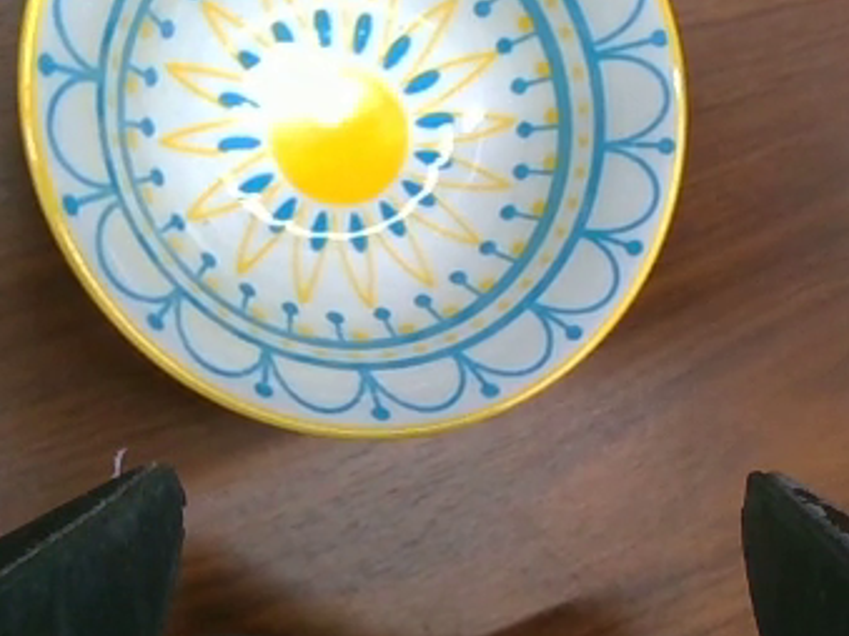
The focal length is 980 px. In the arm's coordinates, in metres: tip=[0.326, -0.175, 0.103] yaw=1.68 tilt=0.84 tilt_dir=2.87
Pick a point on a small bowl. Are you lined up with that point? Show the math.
Small bowl: pixel (354, 93)
Spot straight below the gripper: (393, 449)
Offset right in the image ≈ 0.004 m
Offset up in the image ≈ 0.072 m
Image right, in the arm's axes = (cos(yaw), sin(yaw)) = (cos(1.68), sin(1.68)) = (-0.109, 0.994)
Image up, in the arm's axes = (-sin(yaw), cos(yaw)) = (-0.994, -0.109)
Move = offset right × image right + offset up × image up = 0.004 × (-0.109, 0.994) + 0.072 × (-0.994, -0.109) = (-0.072, -0.004) m
Goal = tip + move = (0.326, -0.175) + (-0.072, -0.004) = (0.254, -0.179) m
Distance to move = √((-0.072)² + (-0.004)²) = 0.072 m
Lined up (within 0.02 m)? 0.072 ≥ 0.02, so no
